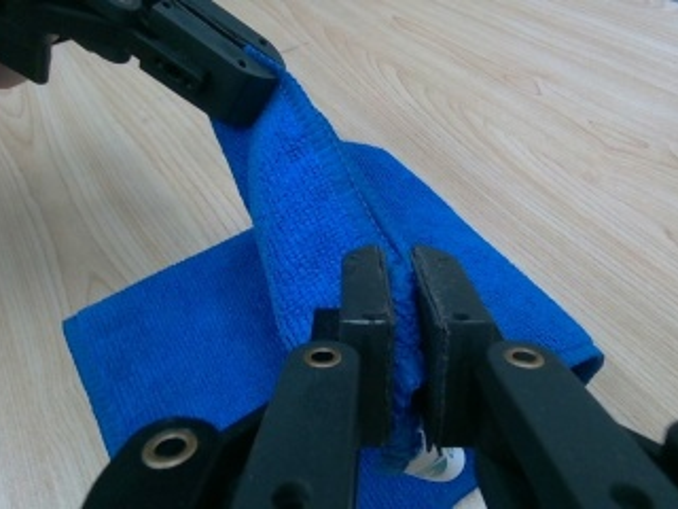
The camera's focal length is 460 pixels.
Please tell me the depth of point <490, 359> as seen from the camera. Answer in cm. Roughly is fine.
7 centimetres
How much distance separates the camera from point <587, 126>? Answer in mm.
271 millimetres
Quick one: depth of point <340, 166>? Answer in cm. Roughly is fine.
13 centimetres
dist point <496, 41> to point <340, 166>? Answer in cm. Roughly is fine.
28 centimetres
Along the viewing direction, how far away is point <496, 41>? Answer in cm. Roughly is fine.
35 centimetres
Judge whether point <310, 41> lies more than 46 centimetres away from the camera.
No
